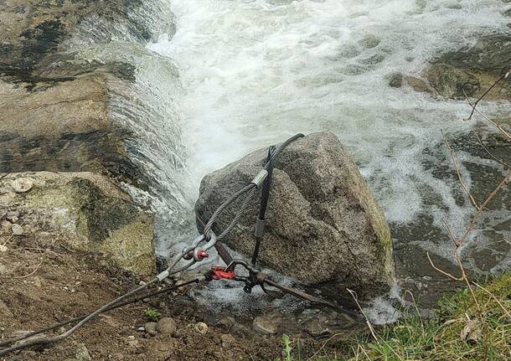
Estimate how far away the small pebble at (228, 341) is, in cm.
371.5
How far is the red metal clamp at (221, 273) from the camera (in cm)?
351.4
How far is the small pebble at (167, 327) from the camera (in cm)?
362.9
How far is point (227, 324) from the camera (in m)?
3.990
